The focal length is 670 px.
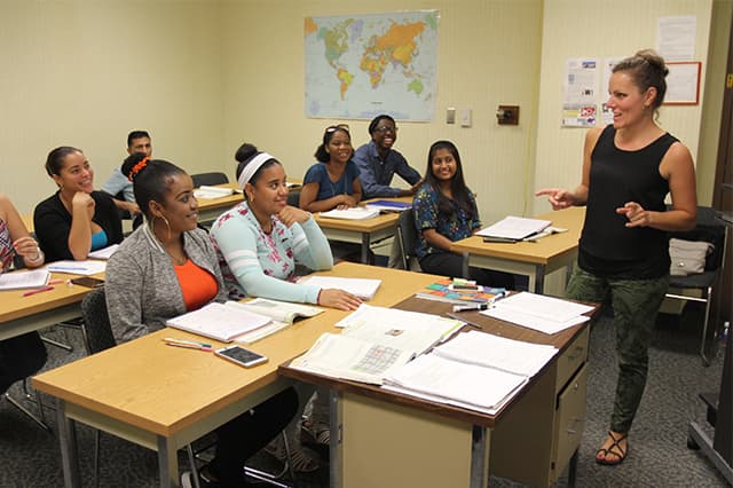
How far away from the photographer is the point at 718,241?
394 centimetres

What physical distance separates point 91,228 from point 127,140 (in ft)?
8.89

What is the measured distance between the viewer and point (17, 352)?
258 cm

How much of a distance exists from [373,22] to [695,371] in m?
3.69

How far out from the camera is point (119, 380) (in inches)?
66.1

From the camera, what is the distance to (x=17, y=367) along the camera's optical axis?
8.36 feet

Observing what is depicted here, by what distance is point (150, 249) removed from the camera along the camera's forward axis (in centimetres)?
218

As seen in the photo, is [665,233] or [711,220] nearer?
[665,233]

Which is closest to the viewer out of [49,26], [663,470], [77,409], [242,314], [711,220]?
[77,409]

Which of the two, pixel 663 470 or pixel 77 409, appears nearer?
pixel 77 409

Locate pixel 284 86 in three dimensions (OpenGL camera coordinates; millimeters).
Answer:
(-772, 1484, -6301)

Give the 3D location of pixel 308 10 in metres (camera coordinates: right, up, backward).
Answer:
(-0.52, 2.09, -5.98)

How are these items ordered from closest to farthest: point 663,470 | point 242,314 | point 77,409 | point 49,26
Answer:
point 77,409 → point 242,314 → point 663,470 → point 49,26

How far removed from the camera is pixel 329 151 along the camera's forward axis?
178 inches

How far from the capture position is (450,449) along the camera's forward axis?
159 cm

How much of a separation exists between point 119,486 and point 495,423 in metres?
1.63

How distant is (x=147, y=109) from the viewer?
6008mm

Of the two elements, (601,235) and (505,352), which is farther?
(601,235)

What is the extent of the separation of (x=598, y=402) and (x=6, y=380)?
2.55 metres

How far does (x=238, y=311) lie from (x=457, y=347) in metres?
0.74

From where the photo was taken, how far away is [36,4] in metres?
5.02

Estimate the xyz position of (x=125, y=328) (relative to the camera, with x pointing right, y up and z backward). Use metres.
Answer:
(-0.75, -0.26, -2.09)

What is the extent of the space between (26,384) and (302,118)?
367 cm
